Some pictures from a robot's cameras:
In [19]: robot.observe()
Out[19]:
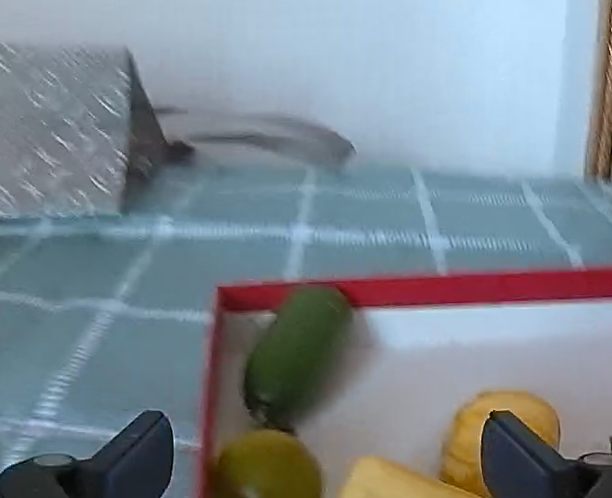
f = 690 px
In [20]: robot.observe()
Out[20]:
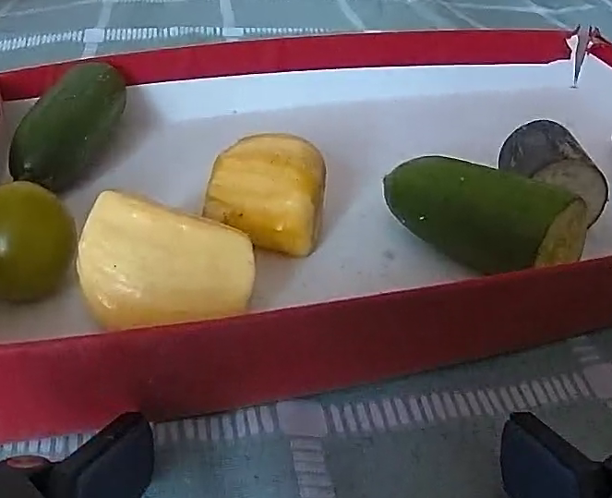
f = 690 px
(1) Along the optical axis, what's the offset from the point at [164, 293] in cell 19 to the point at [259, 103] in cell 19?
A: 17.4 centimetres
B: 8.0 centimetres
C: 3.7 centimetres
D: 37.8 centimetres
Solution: D
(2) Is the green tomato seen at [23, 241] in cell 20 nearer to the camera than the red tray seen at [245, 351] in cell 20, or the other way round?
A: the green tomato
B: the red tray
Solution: B
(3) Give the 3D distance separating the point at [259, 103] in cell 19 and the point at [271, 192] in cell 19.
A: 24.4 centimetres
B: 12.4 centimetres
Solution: A
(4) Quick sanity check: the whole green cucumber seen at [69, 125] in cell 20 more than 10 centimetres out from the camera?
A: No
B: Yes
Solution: B
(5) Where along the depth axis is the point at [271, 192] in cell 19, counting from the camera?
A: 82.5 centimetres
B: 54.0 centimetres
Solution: B
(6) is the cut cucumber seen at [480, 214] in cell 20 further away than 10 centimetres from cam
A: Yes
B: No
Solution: A
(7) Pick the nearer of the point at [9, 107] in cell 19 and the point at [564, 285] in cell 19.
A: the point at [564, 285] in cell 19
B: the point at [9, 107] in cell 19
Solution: A
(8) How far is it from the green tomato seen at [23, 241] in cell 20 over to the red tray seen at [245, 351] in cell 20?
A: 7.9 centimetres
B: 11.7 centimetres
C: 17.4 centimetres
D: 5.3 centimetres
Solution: A
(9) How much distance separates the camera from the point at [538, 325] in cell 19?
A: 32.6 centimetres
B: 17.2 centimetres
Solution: A
